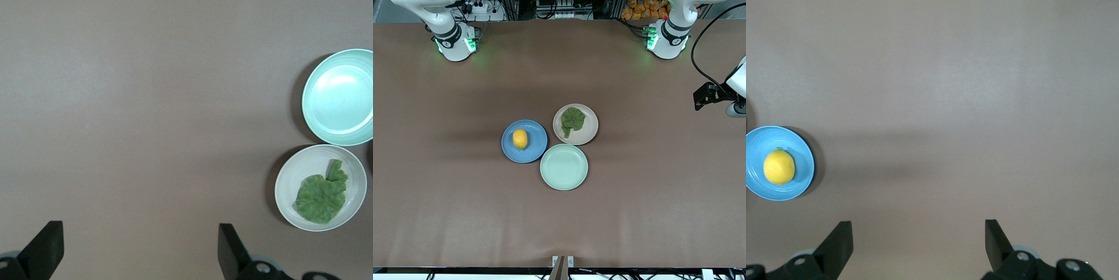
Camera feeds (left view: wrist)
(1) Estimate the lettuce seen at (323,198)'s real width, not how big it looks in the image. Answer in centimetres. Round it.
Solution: about 13 centimetres
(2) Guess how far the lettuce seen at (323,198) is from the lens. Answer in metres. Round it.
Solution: about 0.58 metres
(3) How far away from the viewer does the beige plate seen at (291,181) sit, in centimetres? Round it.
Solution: about 58 centimetres
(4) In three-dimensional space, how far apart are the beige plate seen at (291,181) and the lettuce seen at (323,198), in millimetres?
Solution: about 80 millimetres
